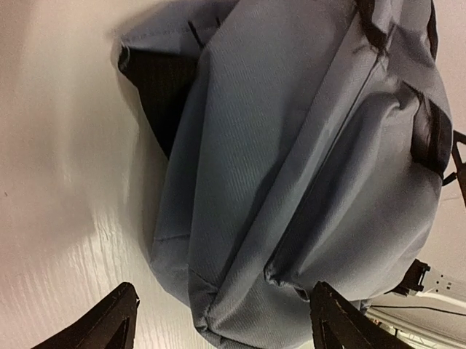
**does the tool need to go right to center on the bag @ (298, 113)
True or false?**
True.

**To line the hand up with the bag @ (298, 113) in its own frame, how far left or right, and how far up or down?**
Right 31 mm and up 65 mm.

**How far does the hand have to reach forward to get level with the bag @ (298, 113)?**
41 mm.

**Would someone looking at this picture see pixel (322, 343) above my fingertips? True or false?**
False.

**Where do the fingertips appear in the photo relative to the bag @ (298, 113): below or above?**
Below.

